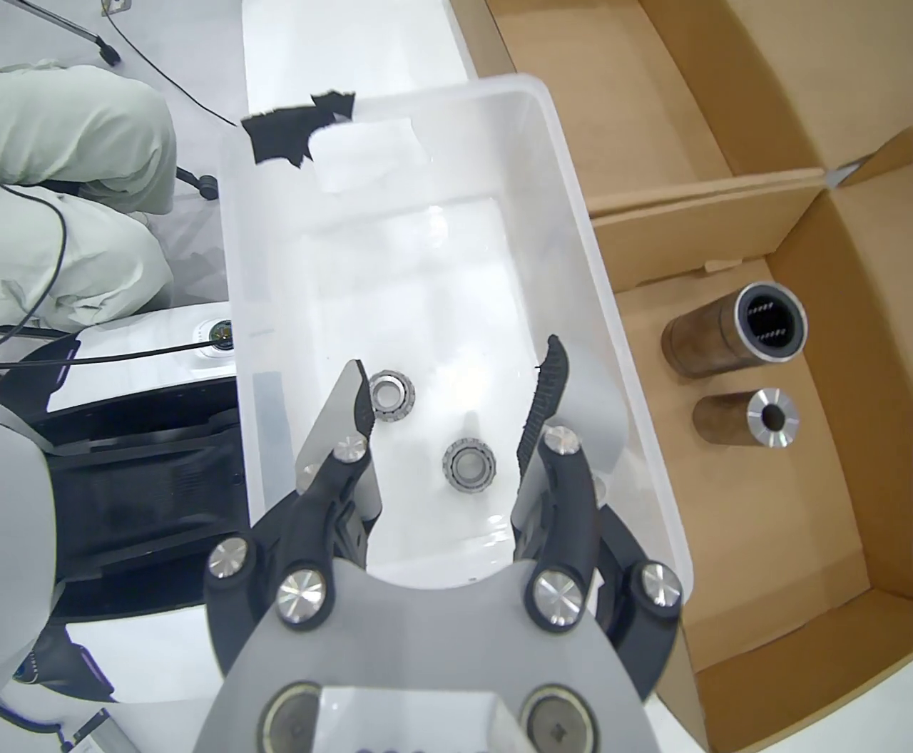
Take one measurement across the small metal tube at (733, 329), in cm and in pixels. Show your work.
Physical size ≈ 4.7 cm
Opposite edges: (727, 295), (740, 368)
Apparent size = √((740 − 727)² + (368 − 295)²) = 74 px
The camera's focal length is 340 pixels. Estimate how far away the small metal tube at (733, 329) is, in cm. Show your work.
Distance from the camera = focal length × physical size ÷ apparent size = 340 × 4.7 ÷ 74 = 21.6 cm
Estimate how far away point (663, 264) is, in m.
0.252
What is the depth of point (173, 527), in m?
0.490
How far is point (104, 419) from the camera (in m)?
0.515
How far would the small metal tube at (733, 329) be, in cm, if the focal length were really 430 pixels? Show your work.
Distance from the camera = focal length × physical size ÷ apparent size = 430 × 4.7 ÷ 74 = 27.3 cm
